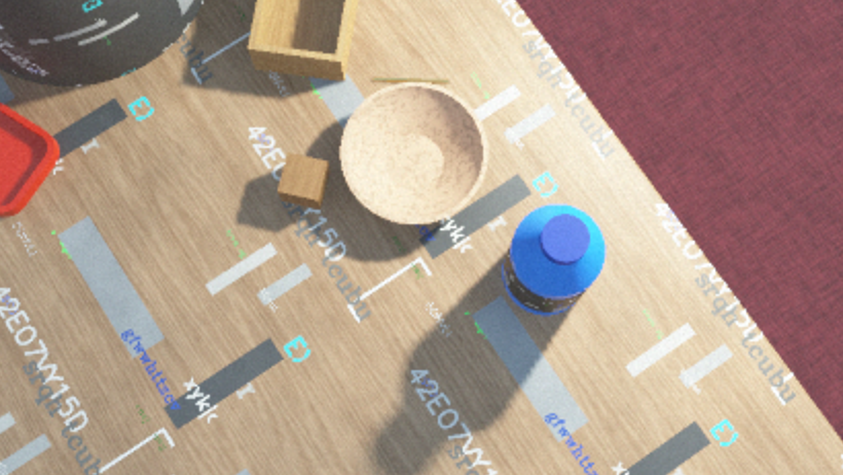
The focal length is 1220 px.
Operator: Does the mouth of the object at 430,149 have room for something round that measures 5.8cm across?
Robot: yep
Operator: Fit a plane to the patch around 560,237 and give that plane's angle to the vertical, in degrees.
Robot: 90 degrees
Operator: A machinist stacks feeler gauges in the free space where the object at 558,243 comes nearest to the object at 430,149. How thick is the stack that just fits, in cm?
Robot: 4.1cm
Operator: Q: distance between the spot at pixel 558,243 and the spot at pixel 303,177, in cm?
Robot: 20.4cm
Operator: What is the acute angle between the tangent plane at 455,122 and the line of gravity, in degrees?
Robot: 44 degrees
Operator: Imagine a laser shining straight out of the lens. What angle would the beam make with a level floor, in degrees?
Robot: 78 degrees
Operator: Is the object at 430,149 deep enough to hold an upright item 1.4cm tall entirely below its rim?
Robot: yep
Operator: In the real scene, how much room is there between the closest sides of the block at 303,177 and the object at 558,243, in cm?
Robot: 13.7cm
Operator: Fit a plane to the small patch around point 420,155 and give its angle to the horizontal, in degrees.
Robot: 0 degrees
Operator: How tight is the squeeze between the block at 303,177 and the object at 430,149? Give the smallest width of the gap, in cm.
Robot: 1.0cm
